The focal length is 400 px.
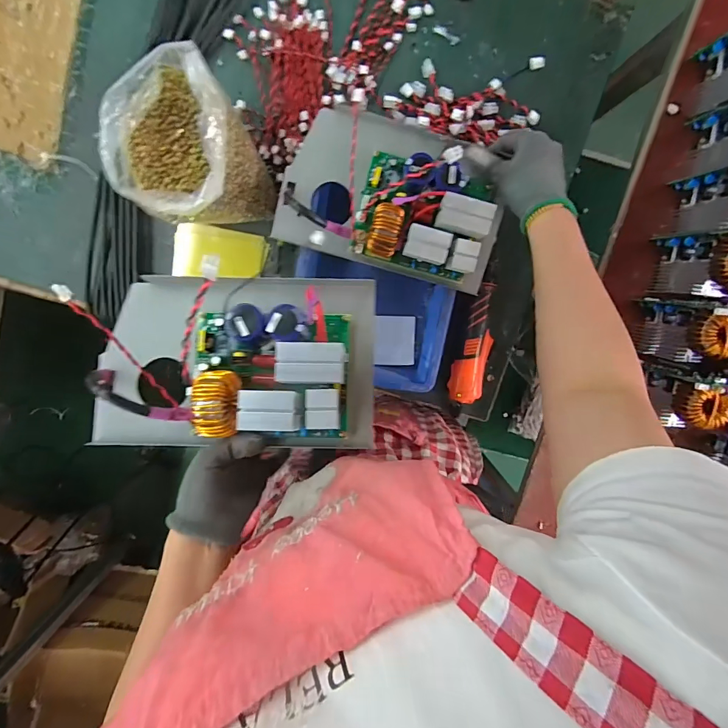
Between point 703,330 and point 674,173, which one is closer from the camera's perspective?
point 703,330

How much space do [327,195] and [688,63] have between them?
47.4 cm

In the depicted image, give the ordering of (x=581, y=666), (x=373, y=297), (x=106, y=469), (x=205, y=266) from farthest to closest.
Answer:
1. (x=106, y=469)
2. (x=373, y=297)
3. (x=205, y=266)
4. (x=581, y=666)

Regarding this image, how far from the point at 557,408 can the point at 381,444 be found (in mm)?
204

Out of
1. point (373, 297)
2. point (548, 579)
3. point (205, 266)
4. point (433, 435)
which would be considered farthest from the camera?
point (433, 435)

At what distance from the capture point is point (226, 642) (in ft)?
0.703

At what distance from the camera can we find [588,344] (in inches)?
14.32

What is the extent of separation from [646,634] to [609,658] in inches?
0.64

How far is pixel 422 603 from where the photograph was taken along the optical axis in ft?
0.630

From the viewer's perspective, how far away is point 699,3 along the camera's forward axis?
0.502 metres

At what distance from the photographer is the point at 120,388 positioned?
15.86 inches

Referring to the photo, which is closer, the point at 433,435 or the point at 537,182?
the point at 537,182

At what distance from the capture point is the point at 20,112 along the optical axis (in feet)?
1.851

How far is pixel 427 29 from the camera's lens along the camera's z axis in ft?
1.825

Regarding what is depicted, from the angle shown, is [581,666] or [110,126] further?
[110,126]

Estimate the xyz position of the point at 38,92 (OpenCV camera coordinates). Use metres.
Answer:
(-0.455, -0.380, 0.566)

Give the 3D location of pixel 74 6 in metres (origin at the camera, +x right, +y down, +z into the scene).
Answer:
(-0.398, -0.492, 0.557)

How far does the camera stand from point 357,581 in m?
0.216

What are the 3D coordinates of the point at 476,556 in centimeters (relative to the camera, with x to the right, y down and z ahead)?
(5.4, 9.2, 19.2)

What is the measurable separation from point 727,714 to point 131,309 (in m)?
0.482

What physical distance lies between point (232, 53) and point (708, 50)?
596 millimetres

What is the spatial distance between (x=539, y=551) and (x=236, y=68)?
2.221 ft

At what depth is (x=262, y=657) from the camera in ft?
0.659
